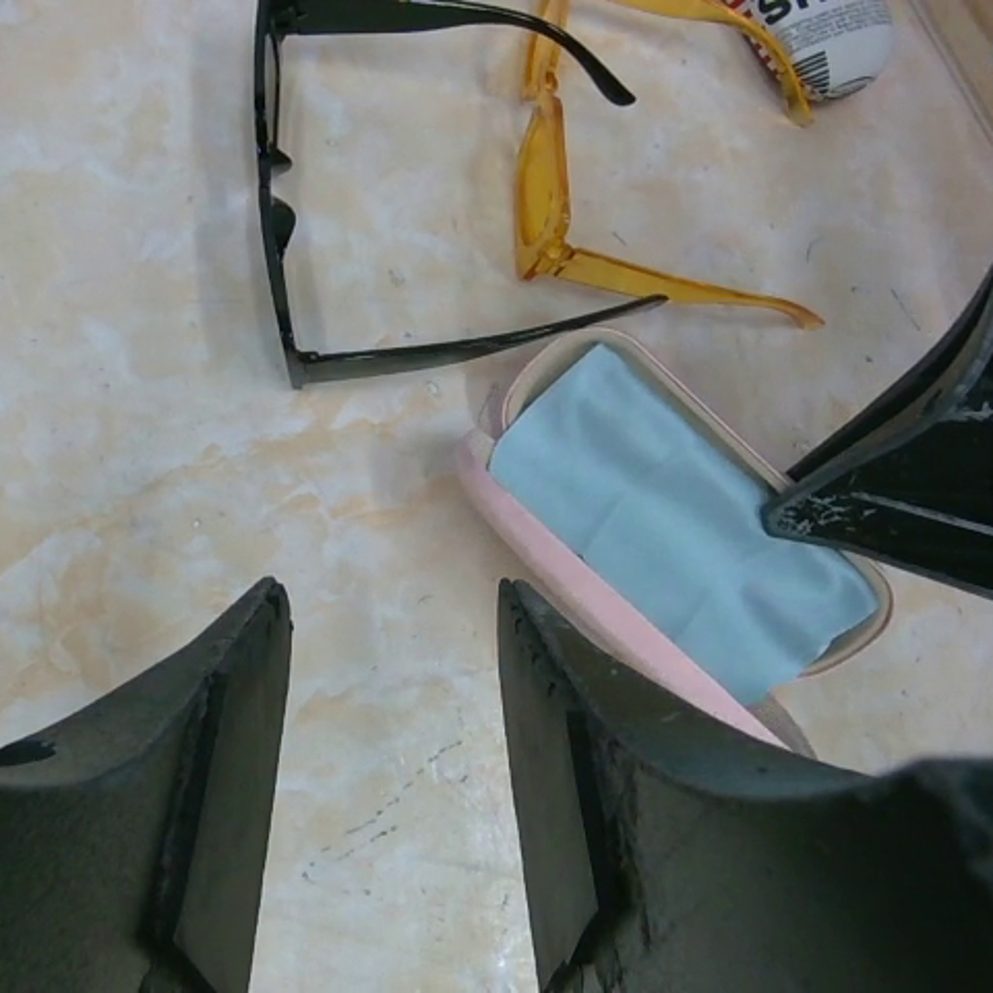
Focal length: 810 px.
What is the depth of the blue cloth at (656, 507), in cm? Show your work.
True size ~ 13.2 cm
Edge pixels: (538, 399), (818, 655)
Apparent size = sqrt((818 - 538)**2 + (655 - 399)**2) = 379 px
Distance from the camera = focal length * true size / apparent size = 810 * 13.2 / 379 = 28.2 cm
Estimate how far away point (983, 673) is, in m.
0.34
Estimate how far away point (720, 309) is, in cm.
35.4
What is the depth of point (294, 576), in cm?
27.9
